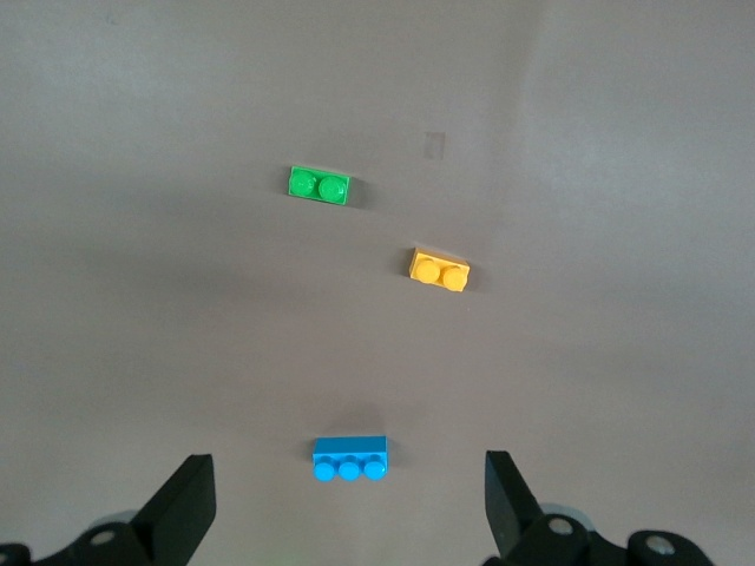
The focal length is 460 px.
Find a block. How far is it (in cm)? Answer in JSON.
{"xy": [349, 456], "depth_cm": 58.0}
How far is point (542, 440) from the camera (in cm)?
61.9
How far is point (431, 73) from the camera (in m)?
0.50
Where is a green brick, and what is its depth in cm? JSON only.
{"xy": [308, 183], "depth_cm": 48.3}
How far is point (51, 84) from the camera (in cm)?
50.6
